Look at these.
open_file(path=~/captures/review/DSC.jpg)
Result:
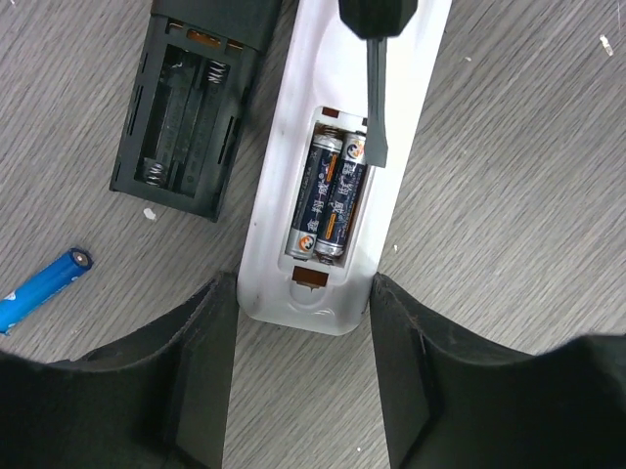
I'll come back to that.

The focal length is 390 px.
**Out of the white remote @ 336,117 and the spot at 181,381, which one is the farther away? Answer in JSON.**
{"value": "white remote @ 336,117"}

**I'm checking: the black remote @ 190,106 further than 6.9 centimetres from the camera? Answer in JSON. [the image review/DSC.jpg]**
{"value": true}

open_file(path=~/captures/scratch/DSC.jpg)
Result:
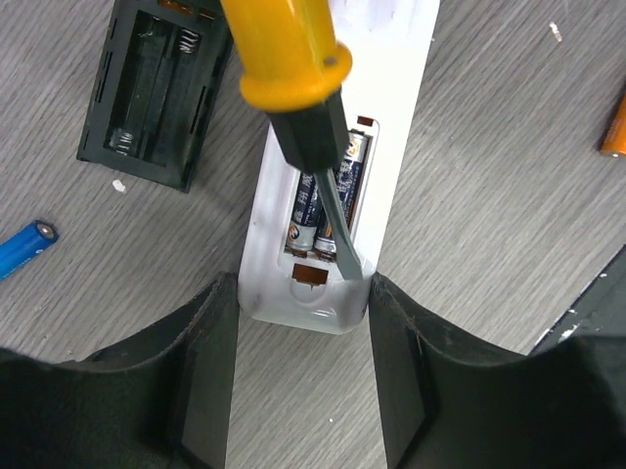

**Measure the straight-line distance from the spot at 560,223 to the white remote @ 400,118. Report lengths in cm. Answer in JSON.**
{"value_cm": 10.0}

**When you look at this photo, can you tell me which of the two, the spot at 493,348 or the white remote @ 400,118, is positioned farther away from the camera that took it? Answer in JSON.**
{"value": "white remote @ 400,118"}

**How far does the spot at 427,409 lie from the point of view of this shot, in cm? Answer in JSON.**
{"value_cm": 7.5}

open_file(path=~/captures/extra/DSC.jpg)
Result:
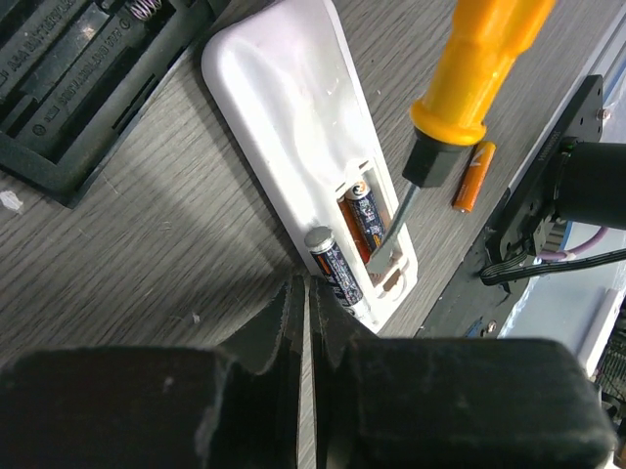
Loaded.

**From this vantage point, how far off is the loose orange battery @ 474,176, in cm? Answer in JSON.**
{"value_cm": 22.2}

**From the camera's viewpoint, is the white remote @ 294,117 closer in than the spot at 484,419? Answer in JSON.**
{"value": false}

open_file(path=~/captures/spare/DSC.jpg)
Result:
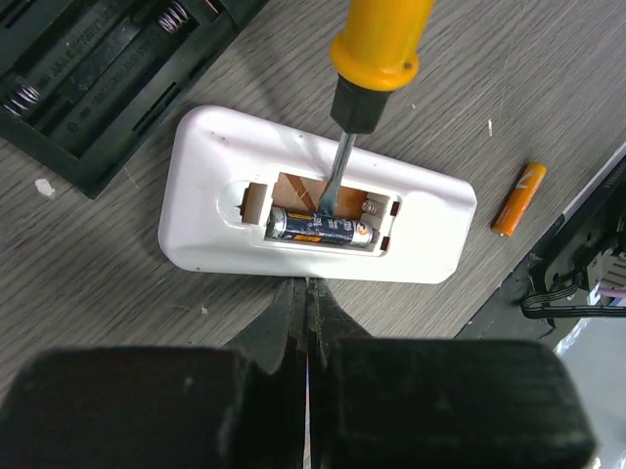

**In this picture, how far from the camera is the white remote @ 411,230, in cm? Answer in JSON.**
{"value_cm": 14.9}

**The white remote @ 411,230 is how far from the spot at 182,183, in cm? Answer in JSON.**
{"value_cm": 8.6}

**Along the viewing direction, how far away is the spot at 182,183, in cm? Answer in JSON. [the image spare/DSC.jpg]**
{"value_cm": 10.6}

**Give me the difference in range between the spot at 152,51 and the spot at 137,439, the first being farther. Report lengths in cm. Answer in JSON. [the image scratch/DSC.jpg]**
{"value_cm": 6.7}

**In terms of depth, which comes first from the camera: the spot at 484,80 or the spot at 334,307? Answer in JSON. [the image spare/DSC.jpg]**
{"value": "spot at 334,307"}

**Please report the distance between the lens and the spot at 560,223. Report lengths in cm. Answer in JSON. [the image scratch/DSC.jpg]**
{"value_cm": 17.5}

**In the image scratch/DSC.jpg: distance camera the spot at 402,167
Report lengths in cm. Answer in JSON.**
{"value_cm": 15.9}

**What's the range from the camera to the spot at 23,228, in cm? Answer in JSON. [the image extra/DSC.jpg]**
{"value_cm": 9.2}

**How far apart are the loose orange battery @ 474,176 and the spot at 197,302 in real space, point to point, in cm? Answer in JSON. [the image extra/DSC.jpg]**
{"value_cm": 17.2}

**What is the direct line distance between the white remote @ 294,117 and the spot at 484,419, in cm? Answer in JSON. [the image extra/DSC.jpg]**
{"value_cm": 10.0}

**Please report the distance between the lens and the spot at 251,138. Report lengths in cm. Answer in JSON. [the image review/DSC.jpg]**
{"value_cm": 14.4}

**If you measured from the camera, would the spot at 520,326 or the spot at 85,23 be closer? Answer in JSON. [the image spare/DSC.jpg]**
{"value": "spot at 85,23"}

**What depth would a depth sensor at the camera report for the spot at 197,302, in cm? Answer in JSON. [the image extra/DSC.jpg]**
{"value_cm": 12.8}

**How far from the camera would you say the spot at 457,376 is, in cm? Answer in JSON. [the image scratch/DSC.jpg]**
{"value_cm": 6.1}

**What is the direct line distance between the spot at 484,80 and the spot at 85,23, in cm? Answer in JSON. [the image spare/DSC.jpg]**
{"value_cm": 16.2}

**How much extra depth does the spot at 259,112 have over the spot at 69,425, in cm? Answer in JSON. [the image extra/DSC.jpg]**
{"value_cm": 7.7}

